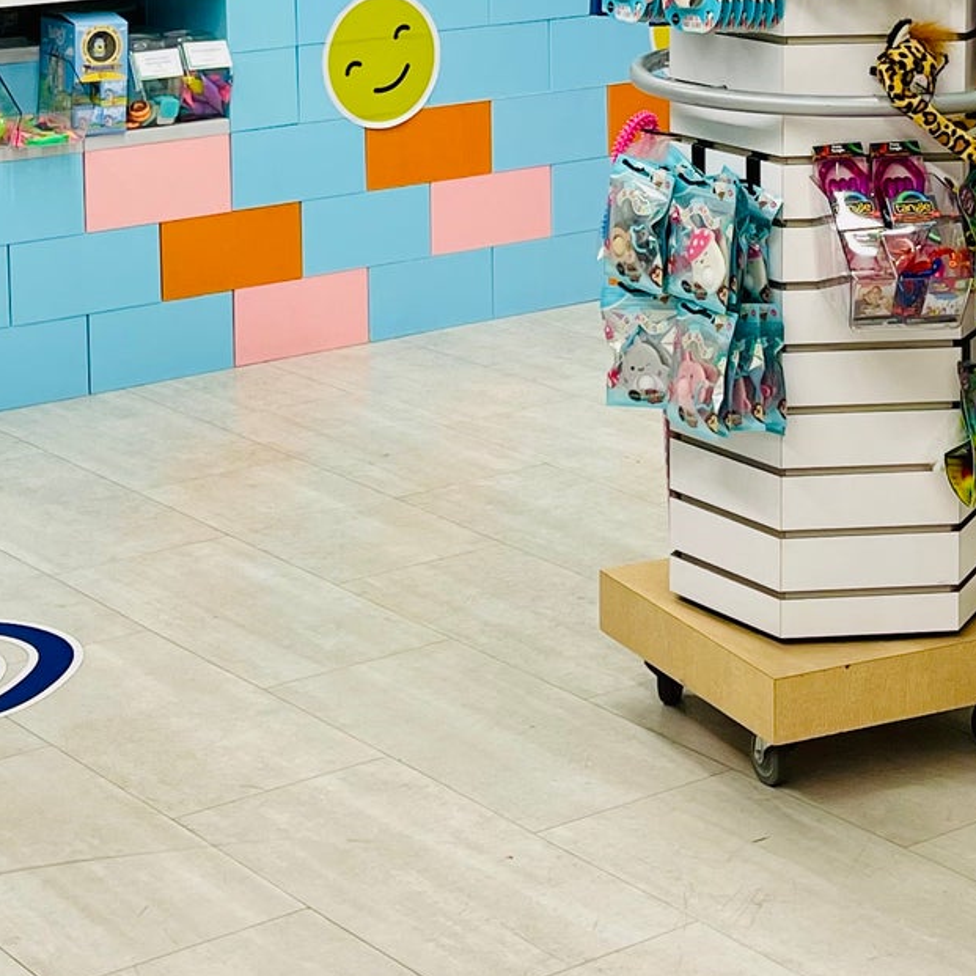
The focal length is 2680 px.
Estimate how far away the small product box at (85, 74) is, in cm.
561.3
